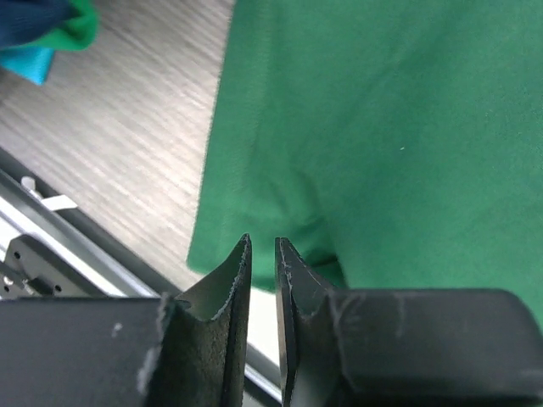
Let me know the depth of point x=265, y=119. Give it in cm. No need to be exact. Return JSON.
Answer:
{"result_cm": 17}
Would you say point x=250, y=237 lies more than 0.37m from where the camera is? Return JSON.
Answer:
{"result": false}
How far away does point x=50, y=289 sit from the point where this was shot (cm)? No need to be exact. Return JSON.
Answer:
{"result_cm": 25}
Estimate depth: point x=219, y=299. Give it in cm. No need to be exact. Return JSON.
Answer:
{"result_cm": 8}
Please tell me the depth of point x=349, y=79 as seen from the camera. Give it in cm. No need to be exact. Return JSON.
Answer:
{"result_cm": 15}
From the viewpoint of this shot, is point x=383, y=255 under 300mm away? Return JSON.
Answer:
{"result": true}
